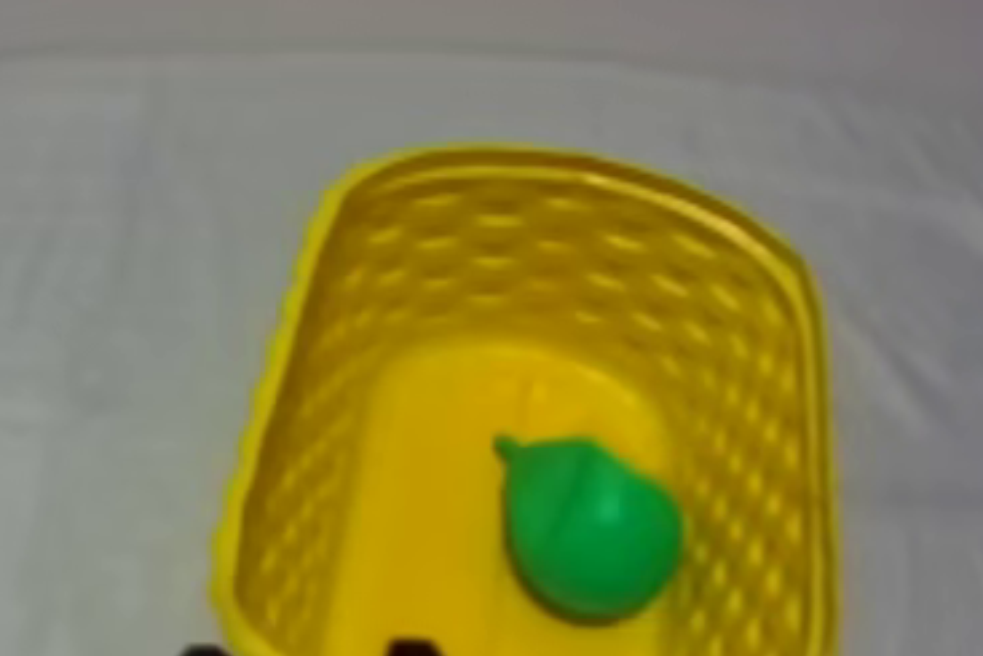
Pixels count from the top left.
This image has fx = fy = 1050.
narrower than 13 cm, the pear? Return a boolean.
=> True
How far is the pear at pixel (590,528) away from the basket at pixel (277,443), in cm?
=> It's about 10.5 cm.
